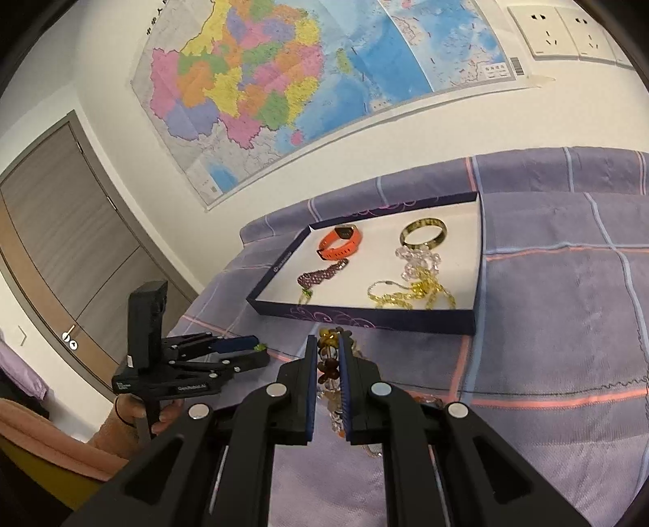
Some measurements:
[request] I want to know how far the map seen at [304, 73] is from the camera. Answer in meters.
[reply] 0.344 m
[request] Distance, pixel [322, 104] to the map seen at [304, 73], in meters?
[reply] 0.070 m
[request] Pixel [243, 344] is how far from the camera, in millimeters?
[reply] 286 mm
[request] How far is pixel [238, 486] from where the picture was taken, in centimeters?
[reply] 3.4 cm
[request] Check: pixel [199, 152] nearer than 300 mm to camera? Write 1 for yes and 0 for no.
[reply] 0
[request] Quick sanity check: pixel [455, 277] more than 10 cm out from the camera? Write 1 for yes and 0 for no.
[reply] 1
